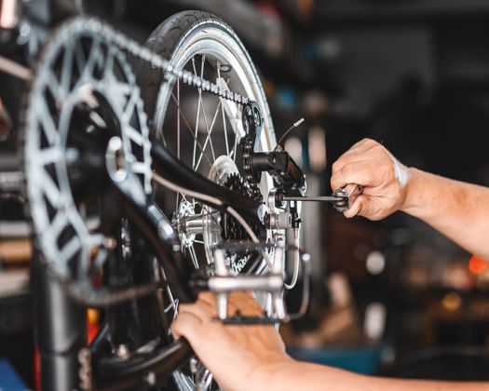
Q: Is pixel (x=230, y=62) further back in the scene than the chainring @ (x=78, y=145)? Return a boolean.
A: true
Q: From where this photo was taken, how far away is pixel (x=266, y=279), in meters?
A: It's roughly 0.969 m from the lens.
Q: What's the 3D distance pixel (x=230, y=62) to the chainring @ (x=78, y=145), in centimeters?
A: approx 39.4 cm
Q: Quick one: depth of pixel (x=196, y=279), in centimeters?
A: It's 103.4 cm away.
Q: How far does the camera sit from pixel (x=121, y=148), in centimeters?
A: The camera is 96.7 cm from pixel (x=121, y=148).
